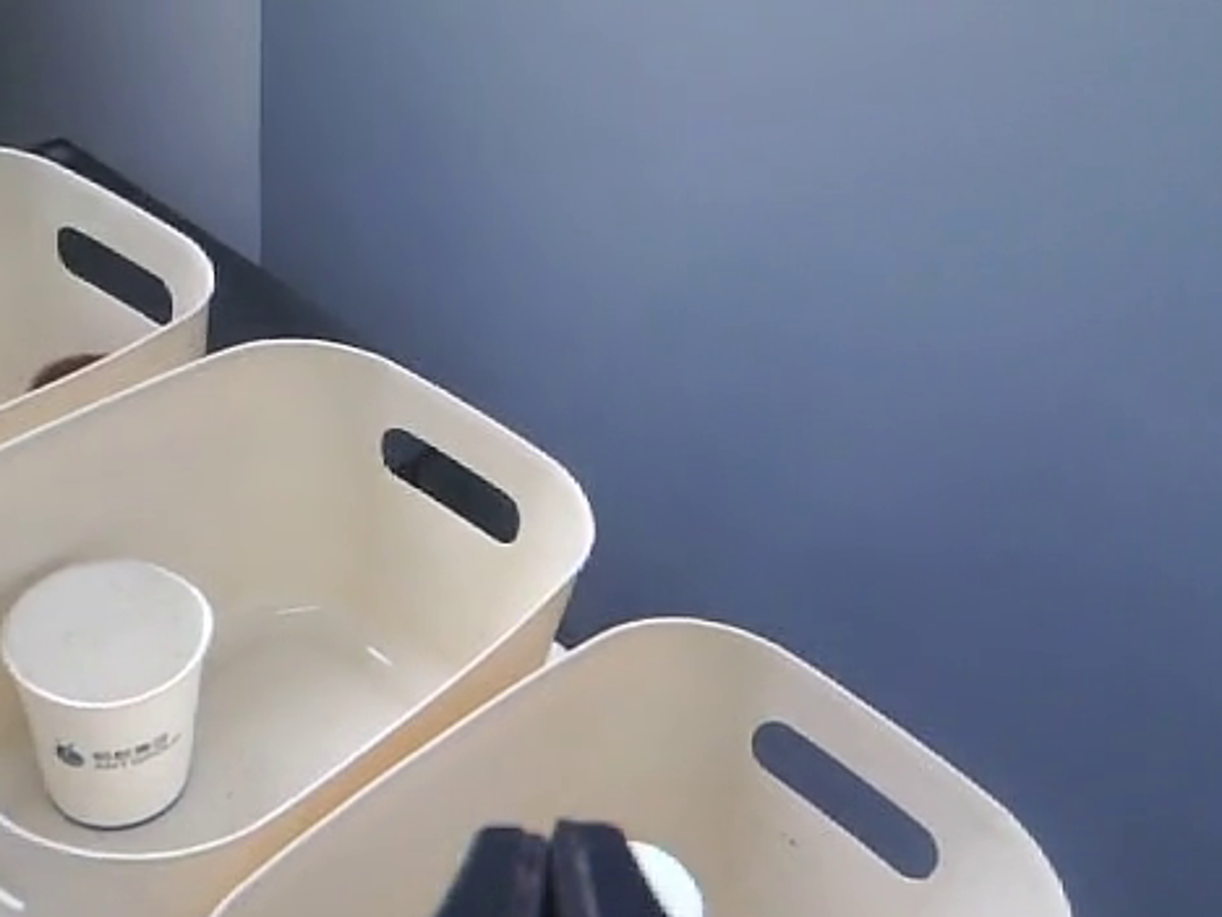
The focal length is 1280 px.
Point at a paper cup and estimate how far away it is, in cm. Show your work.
Position in the image: (108, 688)
Edges: (107, 560), (107, 829)
Span in the image = 829 - 560 = 269 px
Physical span ≈ 10.3 cm
Distance = focal length · physical span / span in the image = 1280 · 10.3 / 269 = 49.0 cm
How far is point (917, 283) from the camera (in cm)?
74.2
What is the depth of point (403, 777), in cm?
38.1
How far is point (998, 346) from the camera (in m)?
0.723
